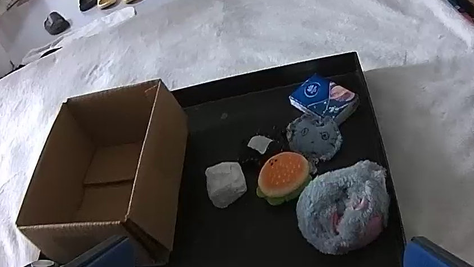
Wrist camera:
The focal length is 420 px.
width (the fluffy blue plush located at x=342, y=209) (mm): 81
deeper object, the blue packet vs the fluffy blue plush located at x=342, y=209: blue packet
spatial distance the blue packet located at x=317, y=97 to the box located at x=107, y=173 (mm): 271
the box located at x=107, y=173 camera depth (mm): 496
